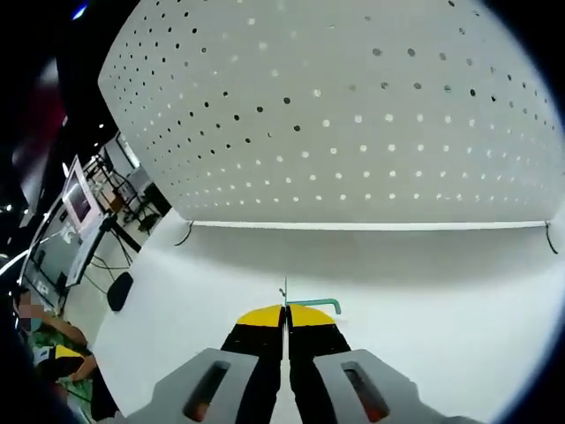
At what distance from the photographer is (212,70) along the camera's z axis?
11.6cm

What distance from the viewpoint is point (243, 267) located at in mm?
227

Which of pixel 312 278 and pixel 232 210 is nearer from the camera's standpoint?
pixel 312 278

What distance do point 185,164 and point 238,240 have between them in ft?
0.437

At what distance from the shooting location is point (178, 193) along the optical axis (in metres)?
0.281

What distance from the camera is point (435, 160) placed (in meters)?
0.115

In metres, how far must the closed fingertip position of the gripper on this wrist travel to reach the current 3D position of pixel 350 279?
0.066

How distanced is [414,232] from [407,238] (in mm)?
12

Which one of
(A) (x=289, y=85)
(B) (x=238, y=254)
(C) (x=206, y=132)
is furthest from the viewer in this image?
(B) (x=238, y=254)

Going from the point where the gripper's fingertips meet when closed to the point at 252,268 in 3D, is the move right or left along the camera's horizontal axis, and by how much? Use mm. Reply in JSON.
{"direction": "left", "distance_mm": 52}

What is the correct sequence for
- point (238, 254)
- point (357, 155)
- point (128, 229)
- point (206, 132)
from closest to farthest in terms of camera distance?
point (357, 155), point (206, 132), point (238, 254), point (128, 229)

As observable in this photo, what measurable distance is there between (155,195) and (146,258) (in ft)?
7.377

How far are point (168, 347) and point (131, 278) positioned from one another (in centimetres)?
22.3

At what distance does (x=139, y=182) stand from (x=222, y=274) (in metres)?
4.893

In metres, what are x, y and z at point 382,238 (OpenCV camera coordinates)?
(0.107, 0.022, 0.186)

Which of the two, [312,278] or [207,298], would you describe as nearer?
[312,278]

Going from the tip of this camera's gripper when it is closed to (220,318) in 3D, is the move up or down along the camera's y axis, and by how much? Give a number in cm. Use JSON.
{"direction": "down", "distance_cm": 5.9}

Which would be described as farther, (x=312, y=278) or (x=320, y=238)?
(x=320, y=238)

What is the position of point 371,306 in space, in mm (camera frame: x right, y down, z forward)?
(77, 79, 141)

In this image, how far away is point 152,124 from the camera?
0.179 metres

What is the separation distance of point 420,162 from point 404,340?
0.495ft

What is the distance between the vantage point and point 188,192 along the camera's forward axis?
0.878 ft

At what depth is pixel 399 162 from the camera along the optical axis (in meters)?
0.133

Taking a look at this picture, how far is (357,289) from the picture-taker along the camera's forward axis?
0.521 ft

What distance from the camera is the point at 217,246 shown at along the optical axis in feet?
0.897

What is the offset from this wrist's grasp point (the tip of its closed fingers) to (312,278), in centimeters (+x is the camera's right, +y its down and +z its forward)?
(1.6, 0.7, 5.7)

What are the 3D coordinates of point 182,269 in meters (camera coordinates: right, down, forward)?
(-0.169, 0.084, 0.264)
